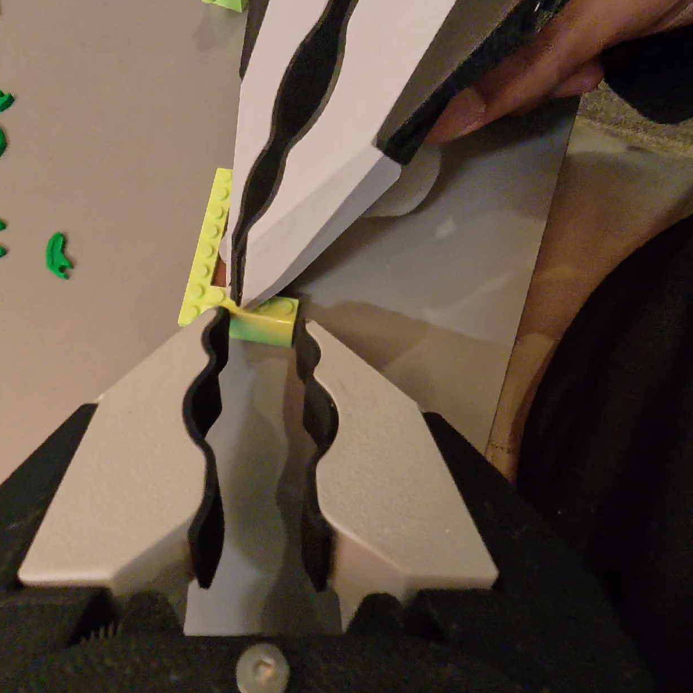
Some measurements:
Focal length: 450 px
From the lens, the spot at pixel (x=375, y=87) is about 10.9 cm away.
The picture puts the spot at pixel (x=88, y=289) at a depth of 15.4 cm.
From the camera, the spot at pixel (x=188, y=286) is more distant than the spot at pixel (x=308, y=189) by 3.5 cm.
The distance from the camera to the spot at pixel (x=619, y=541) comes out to 13.1 cm.
